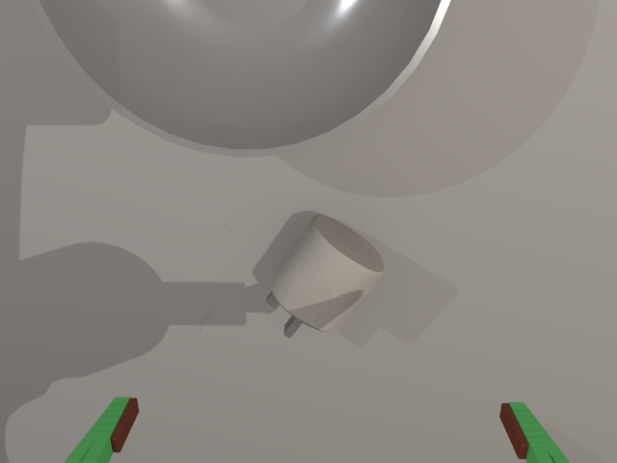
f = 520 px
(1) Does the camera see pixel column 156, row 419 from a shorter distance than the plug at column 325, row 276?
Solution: No.
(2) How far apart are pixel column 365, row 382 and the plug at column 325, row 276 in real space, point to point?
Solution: About 10.3 cm.
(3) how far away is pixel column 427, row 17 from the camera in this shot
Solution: About 18.2 cm.
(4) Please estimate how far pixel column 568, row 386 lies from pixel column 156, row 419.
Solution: About 24.6 cm.
